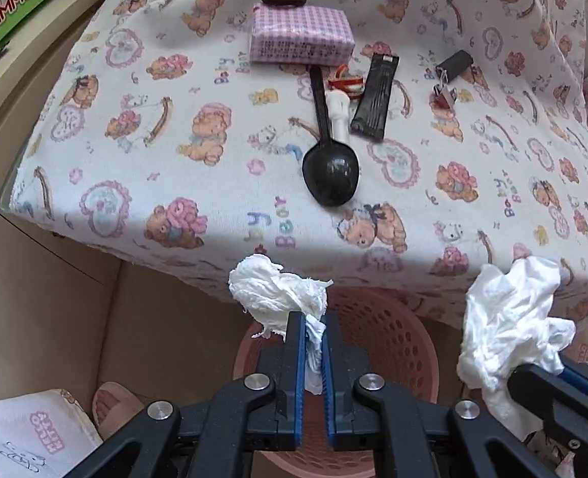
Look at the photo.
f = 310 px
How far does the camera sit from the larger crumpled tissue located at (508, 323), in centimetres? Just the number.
8.7
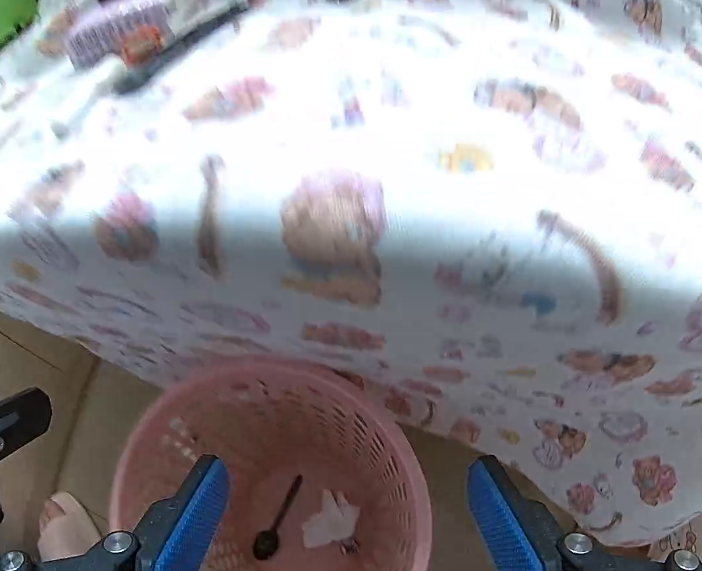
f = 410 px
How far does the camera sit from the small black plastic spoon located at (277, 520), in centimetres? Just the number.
41.4
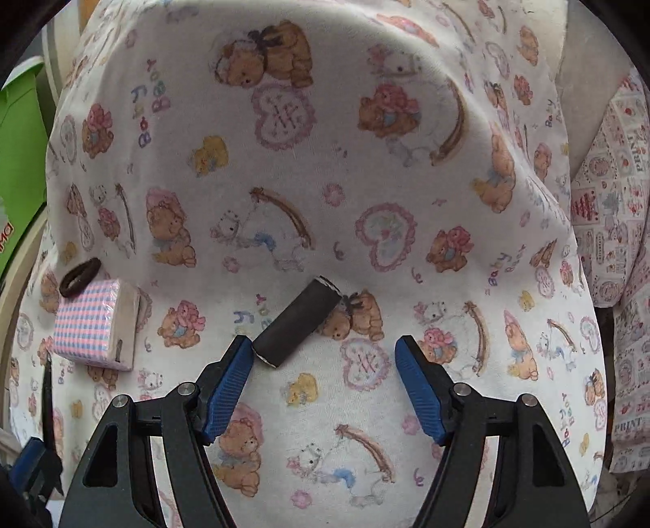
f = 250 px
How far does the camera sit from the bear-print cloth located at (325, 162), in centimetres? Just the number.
9.7
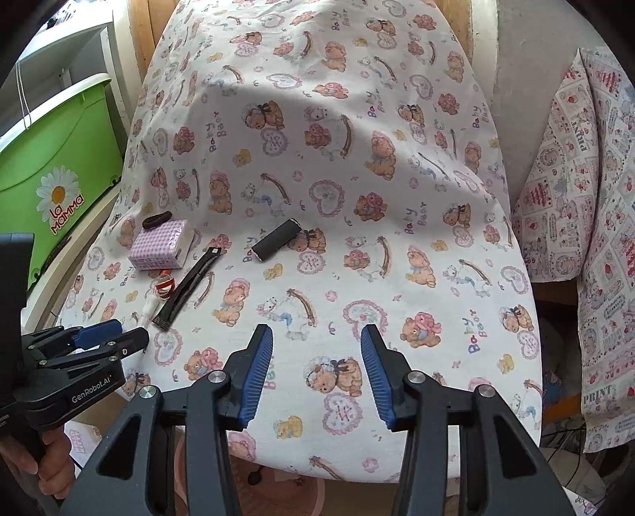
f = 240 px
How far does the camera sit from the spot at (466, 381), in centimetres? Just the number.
13.7
